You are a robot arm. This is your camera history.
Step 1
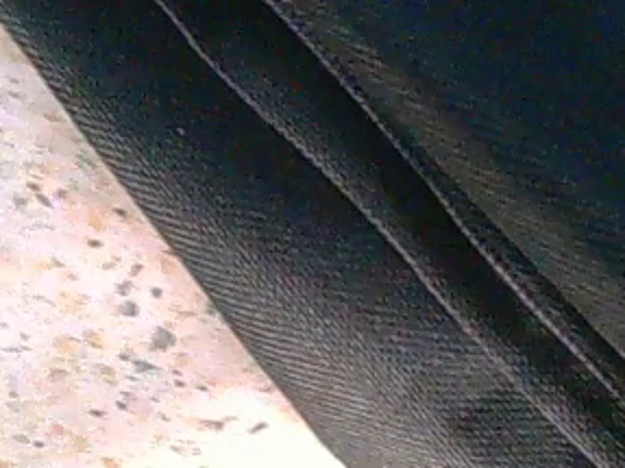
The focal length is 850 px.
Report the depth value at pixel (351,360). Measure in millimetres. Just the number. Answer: 118
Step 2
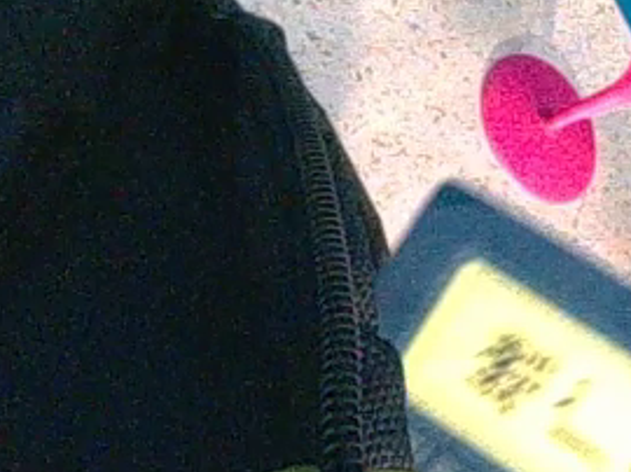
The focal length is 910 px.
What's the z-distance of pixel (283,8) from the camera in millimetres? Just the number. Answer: 360
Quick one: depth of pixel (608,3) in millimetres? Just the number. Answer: 488
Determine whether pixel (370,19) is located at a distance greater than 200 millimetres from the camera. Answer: yes
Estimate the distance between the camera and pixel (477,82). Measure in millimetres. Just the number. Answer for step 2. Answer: 412
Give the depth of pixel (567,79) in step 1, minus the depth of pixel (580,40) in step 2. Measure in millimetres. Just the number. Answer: -350
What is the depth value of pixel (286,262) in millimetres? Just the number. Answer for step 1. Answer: 117
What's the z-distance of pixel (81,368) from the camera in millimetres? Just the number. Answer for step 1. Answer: 132
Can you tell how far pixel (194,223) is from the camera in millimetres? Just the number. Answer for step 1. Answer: 121
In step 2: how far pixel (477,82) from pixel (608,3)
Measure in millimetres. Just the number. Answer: 128
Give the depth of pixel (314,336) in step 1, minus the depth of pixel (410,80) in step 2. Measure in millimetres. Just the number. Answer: -270
